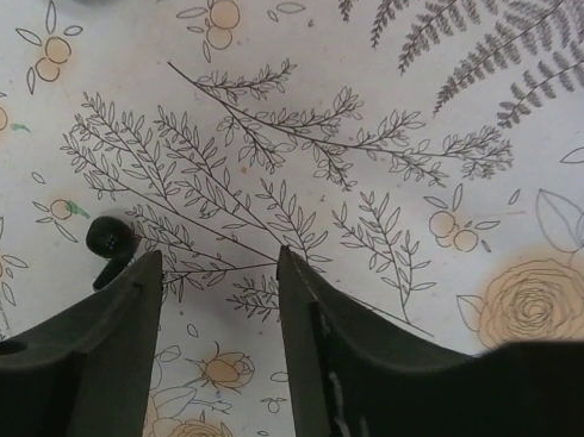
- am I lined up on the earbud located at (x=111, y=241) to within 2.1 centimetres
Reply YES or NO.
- NO
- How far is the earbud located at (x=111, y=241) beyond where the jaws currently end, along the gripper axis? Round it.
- About 2 centimetres, forward only.
